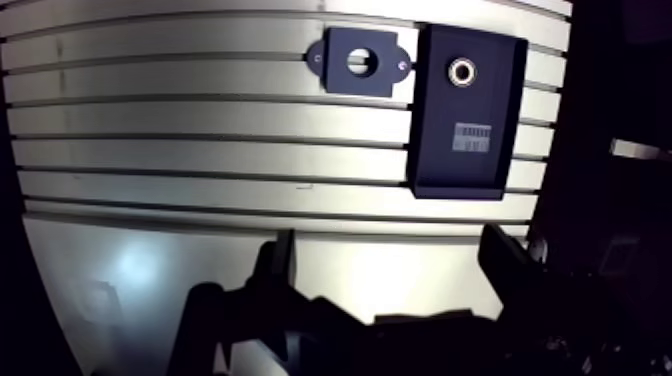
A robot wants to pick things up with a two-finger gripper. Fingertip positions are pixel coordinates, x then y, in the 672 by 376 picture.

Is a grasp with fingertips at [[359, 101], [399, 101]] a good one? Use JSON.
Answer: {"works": false, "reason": "slips"}

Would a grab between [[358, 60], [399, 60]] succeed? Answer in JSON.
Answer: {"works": true}

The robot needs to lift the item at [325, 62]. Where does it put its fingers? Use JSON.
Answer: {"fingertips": [[347, 98], [353, 21]]}

